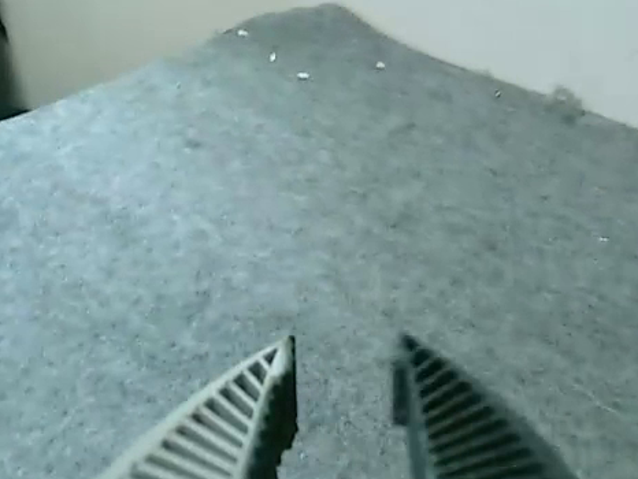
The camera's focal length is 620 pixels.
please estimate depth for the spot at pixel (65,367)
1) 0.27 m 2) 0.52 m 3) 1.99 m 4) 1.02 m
1
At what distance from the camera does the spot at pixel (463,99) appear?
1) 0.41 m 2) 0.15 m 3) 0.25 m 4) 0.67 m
1
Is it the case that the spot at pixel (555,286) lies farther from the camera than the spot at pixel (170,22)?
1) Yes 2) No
2
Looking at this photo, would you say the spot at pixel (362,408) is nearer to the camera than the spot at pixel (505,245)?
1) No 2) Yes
2
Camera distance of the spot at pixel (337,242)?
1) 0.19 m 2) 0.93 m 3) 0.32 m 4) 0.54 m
3
